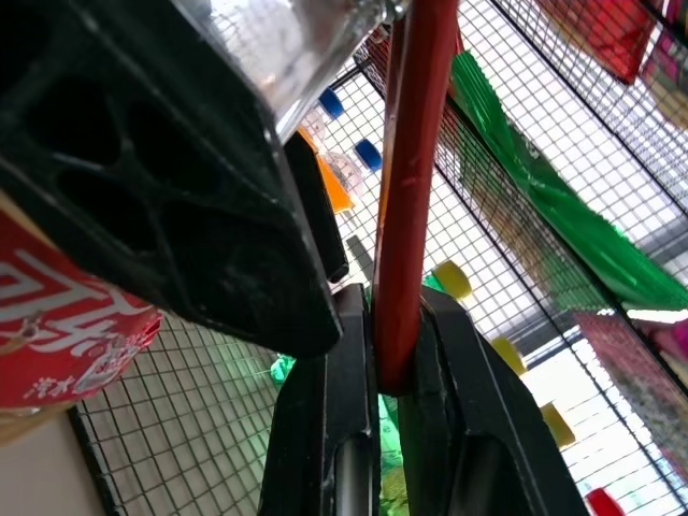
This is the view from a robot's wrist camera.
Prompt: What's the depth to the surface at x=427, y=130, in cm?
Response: 6.5 centimetres.

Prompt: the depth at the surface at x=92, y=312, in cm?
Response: 7.9 centimetres.

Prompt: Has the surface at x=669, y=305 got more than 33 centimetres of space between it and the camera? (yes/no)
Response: No.

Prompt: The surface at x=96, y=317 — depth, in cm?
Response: 8.1 centimetres.

